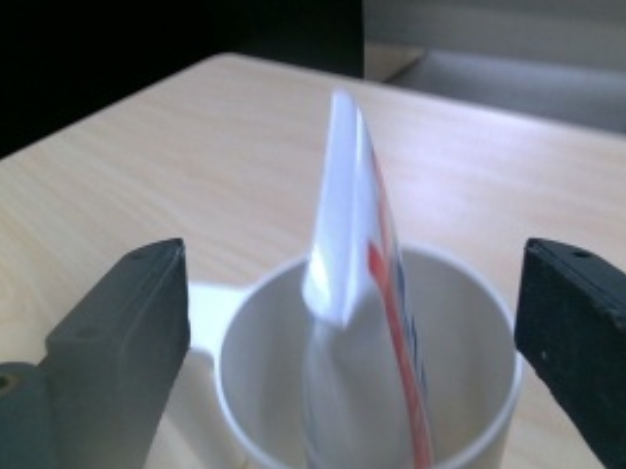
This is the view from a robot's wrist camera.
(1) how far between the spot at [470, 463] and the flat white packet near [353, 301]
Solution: 0.059 m
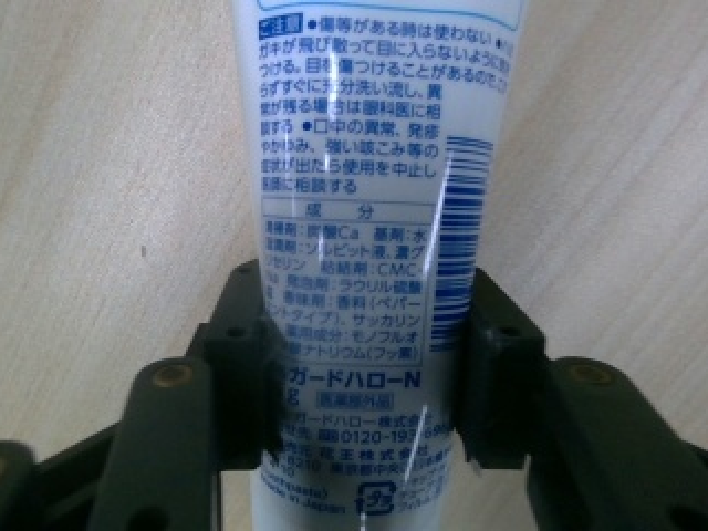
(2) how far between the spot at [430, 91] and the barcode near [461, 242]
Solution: 0.021 m
